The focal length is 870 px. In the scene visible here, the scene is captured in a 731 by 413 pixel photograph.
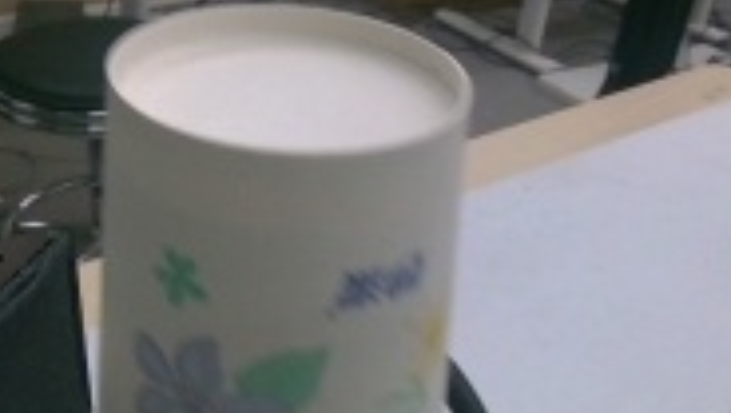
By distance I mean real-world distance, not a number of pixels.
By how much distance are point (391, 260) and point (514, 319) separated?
302mm

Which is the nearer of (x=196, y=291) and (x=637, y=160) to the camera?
(x=196, y=291)

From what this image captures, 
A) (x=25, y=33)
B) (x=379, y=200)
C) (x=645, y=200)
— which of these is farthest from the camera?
(x=25, y=33)

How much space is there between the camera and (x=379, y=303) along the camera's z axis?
120mm

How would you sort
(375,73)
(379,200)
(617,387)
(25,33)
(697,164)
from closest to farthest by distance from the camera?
(379,200)
(375,73)
(617,387)
(697,164)
(25,33)

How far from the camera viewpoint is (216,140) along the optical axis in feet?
0.353

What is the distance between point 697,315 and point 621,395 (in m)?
0.081

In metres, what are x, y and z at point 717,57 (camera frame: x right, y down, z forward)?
(0.976, -0.410, 2.459)

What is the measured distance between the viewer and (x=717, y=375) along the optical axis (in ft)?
1.270

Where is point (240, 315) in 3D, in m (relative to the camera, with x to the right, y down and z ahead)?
(-0.017, 0.015, 0.116)

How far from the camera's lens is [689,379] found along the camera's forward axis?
0.383 m

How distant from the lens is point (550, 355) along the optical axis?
15.27 inches

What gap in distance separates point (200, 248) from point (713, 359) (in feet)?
1.129

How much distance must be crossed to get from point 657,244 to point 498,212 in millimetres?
88

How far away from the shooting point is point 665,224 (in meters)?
0.501

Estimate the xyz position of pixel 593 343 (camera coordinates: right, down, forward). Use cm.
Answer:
(10.5, 6.4, 39.9)

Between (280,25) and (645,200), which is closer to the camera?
(280,25)

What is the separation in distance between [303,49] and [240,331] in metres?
0.050

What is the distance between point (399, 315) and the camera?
12.4cm

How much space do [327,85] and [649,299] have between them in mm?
345

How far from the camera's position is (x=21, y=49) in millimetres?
1159

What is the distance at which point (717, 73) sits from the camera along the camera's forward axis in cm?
78.5

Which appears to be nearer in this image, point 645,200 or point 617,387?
point 617,387
